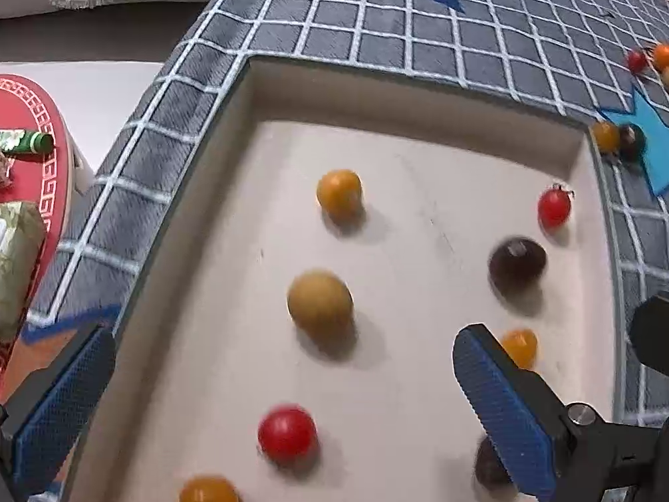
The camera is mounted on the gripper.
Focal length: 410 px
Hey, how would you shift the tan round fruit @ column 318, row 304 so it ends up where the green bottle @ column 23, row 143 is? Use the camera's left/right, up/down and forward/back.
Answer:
Left 38.7 cm / up 13.0 cm / forward 34.2 cm
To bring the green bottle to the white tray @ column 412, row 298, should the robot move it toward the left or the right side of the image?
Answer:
Right
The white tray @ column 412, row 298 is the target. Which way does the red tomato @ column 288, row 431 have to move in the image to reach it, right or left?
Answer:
Right
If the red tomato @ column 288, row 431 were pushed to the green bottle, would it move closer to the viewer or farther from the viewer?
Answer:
Farther
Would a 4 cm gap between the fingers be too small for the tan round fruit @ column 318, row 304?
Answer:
No
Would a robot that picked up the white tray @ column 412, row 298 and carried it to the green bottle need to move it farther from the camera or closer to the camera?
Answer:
Farther
